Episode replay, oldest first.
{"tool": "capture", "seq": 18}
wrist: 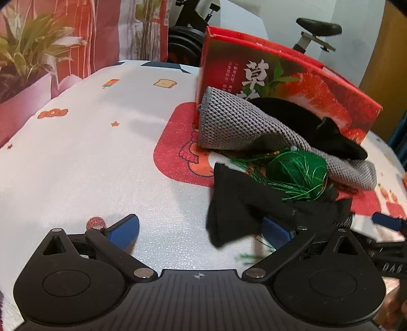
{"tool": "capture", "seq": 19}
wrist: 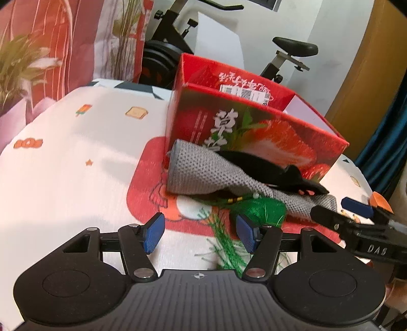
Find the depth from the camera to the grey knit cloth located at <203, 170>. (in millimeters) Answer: 205 millimetres
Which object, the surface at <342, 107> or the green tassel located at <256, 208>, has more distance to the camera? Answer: the surface at <342, 107>
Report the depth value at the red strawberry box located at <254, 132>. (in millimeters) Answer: 239 millimetres
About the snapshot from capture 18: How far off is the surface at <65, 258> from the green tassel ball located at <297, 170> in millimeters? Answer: 188 millimetres
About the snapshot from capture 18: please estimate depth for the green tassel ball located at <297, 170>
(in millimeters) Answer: 166 millimetres
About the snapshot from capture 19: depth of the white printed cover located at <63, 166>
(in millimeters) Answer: 218 millimetres
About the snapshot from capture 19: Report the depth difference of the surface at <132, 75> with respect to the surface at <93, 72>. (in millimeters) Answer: 257 millimetres
